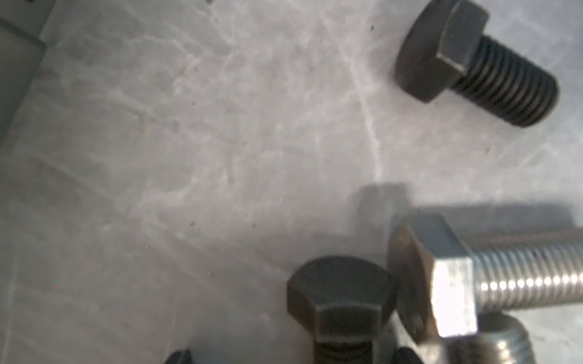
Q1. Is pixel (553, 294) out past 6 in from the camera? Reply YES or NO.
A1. NO

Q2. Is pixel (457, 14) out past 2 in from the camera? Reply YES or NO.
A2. YES

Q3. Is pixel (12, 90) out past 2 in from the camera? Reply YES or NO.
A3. YES

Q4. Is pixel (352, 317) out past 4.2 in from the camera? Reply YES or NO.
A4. NO

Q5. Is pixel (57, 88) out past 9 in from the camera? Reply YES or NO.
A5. NO

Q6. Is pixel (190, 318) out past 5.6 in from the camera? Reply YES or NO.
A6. NO

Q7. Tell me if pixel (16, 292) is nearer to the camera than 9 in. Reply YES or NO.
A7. YES

